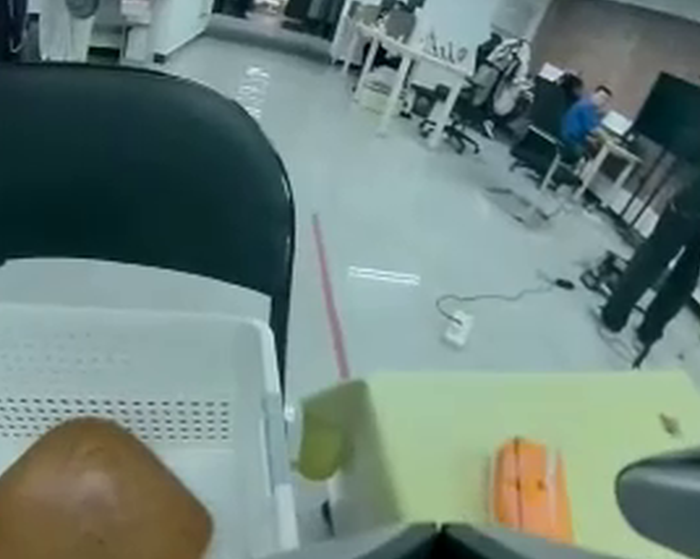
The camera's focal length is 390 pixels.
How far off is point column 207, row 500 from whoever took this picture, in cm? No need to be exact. ~42 centimeters
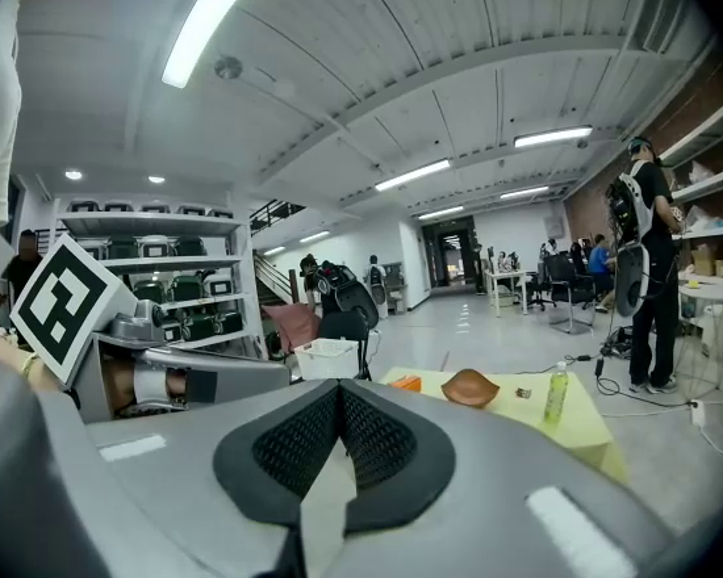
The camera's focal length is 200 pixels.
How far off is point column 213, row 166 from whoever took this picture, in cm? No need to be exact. ~204 centimeters
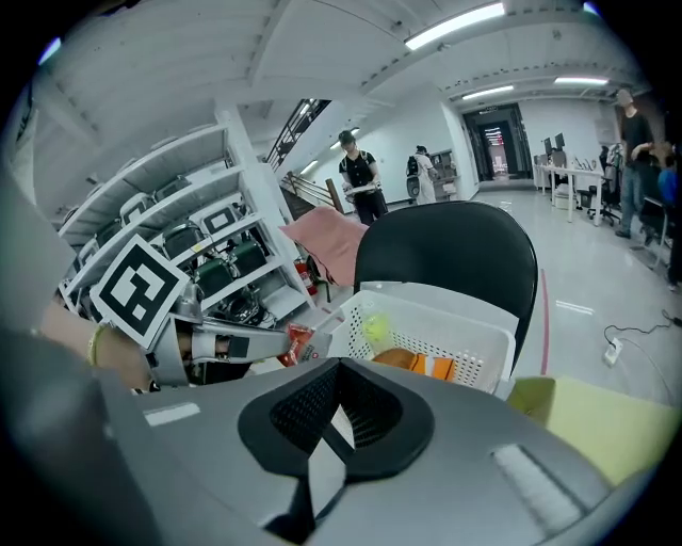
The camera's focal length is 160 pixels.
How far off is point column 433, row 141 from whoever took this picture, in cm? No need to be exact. ~254 centimeters
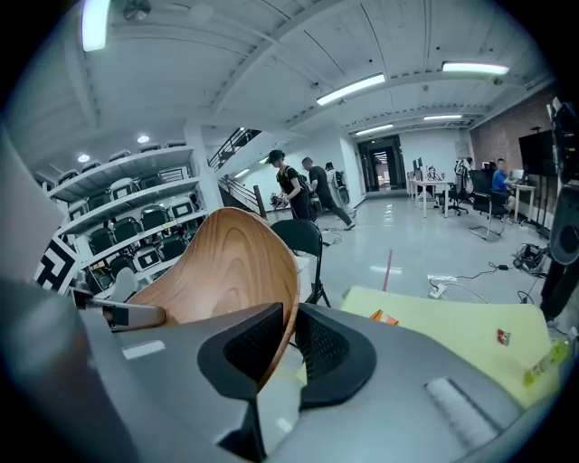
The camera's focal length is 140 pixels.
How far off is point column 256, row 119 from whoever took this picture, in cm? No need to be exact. ~247 centimeters
